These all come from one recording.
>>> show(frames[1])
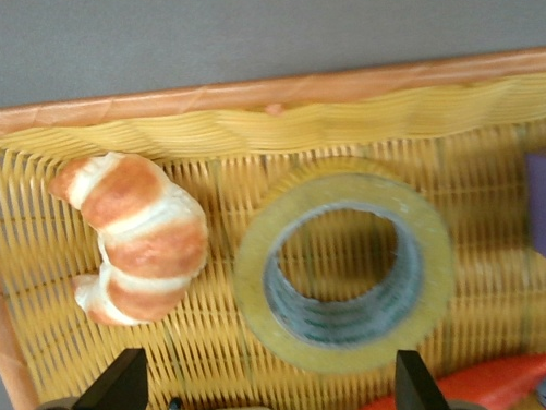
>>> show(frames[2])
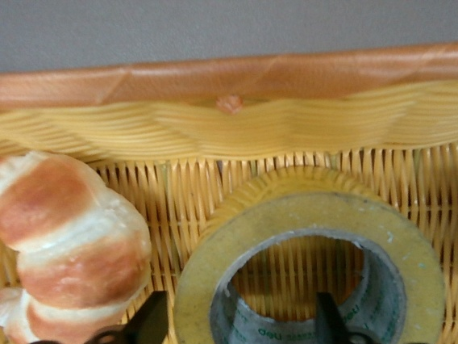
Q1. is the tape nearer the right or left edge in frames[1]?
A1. right

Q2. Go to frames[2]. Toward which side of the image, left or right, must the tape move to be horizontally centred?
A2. left

